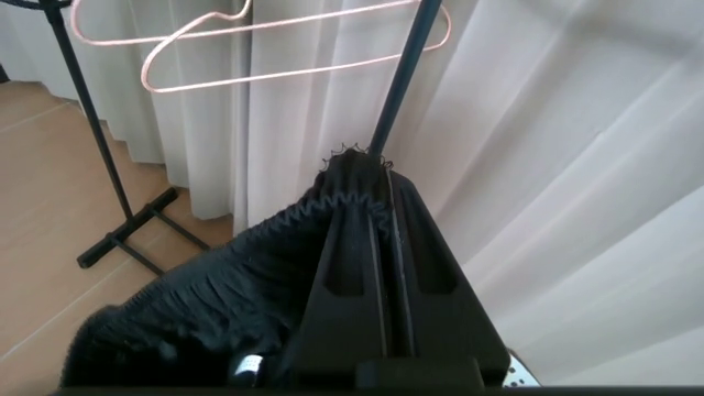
Input: Any idea how far pixel [185, 47] is from pixel [563, 350] in cm? Return JSON.
Output: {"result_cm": 118.0}
Input: Any idea how far pixel [630, 206] is from pixel [230, 177] in cm? Return JSON.
Output: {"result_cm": 111.0}
Input: Any idea how far pixel [618, 373] is from pixel [261, 130] in cm? Return JSON.
Output: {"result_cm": 100.8}
Input: I want to know how far pixel [630, 206] is from the camera. Report lengths in cm. Return JSON.
Output: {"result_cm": 55.8}
Input: Give me the range from the camera to pixel [261, 130]. Report lengths in cm. Return JSON.
Output: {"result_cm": 89.2}
Input: Say the depth of pixel [563, 350]. Report lengths in cm. Return JSON.
Output: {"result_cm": 87.0}
Input: What's the camera depth reading for pixel [230, 177] in cm? Return JSON.
Output: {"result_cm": 125.0}
Input: How far away from the viewer does pixel [618, 373] sit in cm? Return JSON.
Output: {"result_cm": 79.4}
